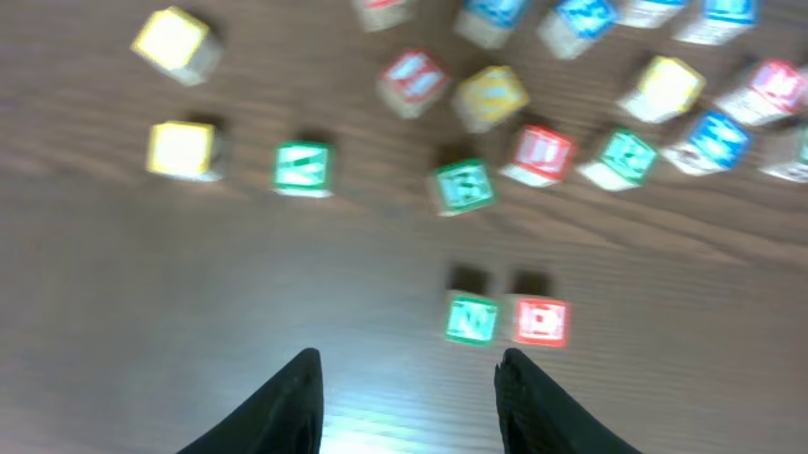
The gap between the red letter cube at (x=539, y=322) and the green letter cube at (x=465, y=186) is 62 millimetres.
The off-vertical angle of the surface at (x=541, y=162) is 88 degrees.
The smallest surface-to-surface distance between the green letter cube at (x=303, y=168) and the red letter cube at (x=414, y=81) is 53 millimetres.
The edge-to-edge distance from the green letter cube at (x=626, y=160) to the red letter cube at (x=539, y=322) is 89 millimetres.
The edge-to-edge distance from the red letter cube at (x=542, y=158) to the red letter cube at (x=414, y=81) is 59 millimetres.
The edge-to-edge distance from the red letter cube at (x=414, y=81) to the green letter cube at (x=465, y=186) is 42 millimetres.
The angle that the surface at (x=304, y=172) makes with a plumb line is 89 degrees.
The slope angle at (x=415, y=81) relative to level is 1 degree.
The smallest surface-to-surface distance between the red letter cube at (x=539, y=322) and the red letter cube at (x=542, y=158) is 74 millimetres.
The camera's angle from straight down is 5 degrees.
